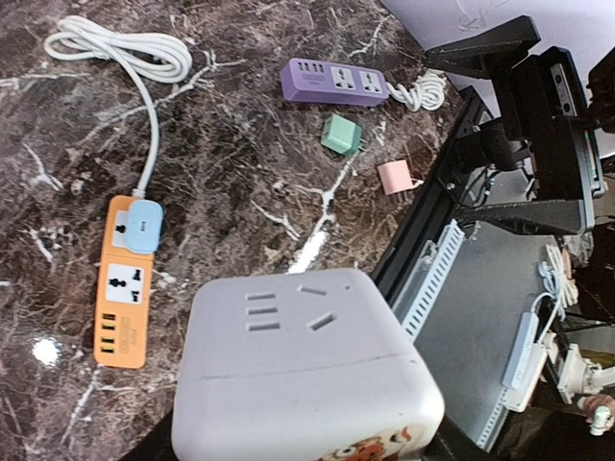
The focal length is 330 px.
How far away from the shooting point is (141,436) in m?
0.064

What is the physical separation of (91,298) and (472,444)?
32.8 cm

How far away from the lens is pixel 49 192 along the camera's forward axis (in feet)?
0.871

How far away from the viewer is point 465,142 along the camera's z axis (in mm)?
514

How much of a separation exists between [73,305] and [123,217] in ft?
0.347

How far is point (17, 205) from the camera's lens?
0.248 m

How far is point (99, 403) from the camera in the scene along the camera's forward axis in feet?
0.860

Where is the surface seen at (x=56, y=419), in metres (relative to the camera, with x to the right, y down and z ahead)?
(-0.251, 0.193, 0.236)

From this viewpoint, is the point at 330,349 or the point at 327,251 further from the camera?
the point at 327,251

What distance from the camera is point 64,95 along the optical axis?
0.277 meters

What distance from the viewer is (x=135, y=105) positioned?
0.315m

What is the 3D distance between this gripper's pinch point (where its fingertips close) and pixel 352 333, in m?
0.037

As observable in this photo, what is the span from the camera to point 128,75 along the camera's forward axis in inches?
12.31

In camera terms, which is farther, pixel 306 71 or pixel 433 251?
pixel 433 251

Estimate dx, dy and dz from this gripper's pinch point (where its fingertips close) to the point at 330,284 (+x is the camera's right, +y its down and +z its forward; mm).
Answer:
(6, -39, 0)

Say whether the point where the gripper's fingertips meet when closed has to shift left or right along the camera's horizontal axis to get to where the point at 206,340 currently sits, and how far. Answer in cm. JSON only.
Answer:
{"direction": "left", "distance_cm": 2.4}

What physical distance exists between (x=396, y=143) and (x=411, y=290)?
0.729ft

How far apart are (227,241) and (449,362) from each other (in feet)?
1.336

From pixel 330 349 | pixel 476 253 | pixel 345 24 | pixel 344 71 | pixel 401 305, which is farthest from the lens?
pixel 476 253

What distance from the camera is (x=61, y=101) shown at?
10.82 inches

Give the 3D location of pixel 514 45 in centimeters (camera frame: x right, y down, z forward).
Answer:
(13.1, -11.4, 14.9)

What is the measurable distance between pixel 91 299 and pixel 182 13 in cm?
36.2

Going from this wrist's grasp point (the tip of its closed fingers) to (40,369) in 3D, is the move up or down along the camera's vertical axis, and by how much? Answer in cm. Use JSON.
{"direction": "down", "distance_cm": 8.4}

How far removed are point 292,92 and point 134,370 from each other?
36.5 cm

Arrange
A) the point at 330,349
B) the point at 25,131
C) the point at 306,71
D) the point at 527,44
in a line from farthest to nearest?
1. the point at 306,71
2. the point at 25,131
3. the point at 527,44
4. the point at 330,349

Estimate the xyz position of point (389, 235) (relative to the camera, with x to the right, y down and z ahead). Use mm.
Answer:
(126, 6, 450)

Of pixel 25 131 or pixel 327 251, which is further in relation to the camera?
pixel 327 251
